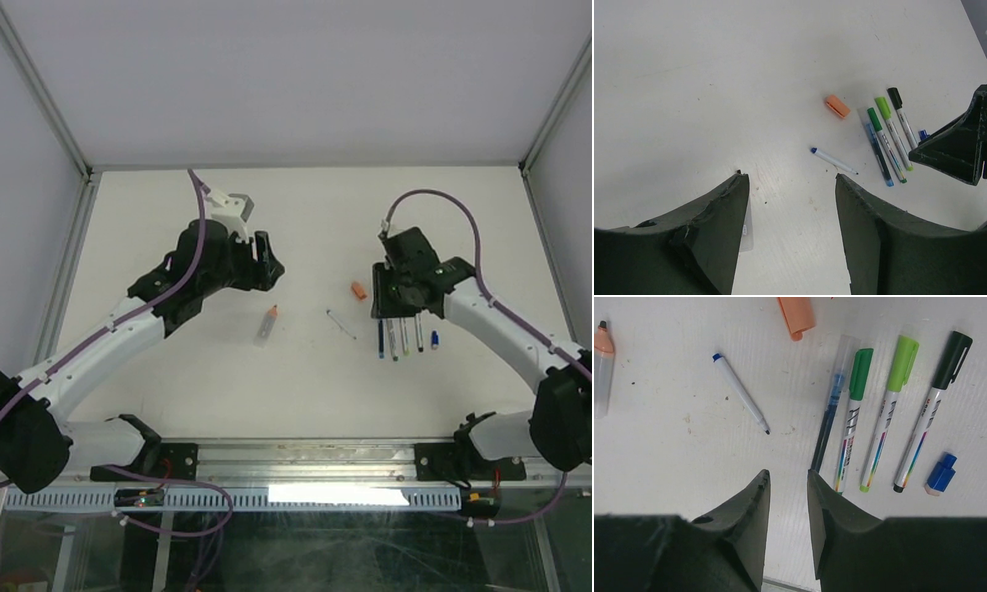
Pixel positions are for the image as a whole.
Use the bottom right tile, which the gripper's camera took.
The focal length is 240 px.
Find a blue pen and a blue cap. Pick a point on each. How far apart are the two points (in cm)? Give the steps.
Blue pen: at (829, 423), depth ≈ 21.7 cm
Blue cap: at (941, 474), depth ≈ 21.0 cm
Offset across the image ≈ 10.9 cm
Depth offset = 21.7 - 21.0 = 0.7 cm
Distance = sqrt(offset across the image^2 + depth offset^2) = sqrt(10.9^2 + 0.7^2) = 10.9 cm
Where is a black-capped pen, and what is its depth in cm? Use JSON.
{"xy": [930, 420], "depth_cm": 19.8}
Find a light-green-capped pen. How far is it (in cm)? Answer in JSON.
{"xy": [887, 420], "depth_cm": 20.4}
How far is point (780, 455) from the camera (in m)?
0.247
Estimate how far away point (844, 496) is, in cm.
25.0
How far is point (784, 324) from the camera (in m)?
0.200
